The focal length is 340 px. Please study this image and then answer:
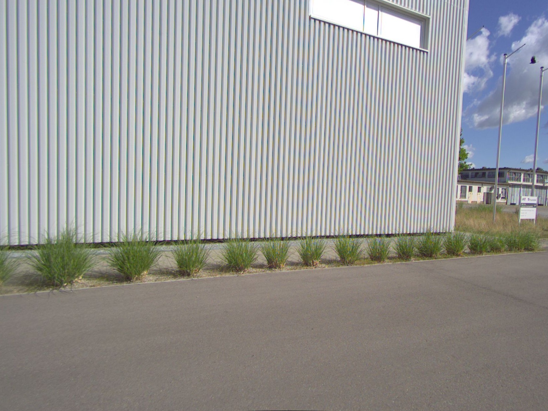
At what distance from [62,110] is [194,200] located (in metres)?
2.99

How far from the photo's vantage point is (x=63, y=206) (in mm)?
6747

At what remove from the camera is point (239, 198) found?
814 cm

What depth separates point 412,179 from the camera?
10.5m

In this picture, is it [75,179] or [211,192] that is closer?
[75,179]

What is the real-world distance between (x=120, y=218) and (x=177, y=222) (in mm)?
1143

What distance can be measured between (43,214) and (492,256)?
946 cm

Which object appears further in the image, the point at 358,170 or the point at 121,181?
the point at 358,170

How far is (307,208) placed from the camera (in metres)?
8.95

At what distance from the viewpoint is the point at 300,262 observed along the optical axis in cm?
622

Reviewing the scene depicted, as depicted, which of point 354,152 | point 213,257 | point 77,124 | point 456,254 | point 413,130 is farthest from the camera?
point 413,130

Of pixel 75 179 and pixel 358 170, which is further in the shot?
pixel 358 170

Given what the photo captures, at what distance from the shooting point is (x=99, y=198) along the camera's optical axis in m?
6.99

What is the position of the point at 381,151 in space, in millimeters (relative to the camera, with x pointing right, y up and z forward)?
(3187, 1555, 9891)

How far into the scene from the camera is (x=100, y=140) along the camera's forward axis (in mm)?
6920

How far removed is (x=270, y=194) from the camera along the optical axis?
8465mm

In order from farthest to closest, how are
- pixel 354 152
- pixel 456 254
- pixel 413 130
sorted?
pixel 413 130, pixel 354 152, pixel 456 254

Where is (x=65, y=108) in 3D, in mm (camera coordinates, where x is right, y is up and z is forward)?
(-3948, 1773, 6606)

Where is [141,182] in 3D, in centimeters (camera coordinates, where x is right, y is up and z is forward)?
(-279, 47, 729)

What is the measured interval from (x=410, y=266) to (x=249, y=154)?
4.34 meters

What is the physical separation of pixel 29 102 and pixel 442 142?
11.0 m

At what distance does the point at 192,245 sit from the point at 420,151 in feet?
26.5

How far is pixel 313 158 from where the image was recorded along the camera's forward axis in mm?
8932
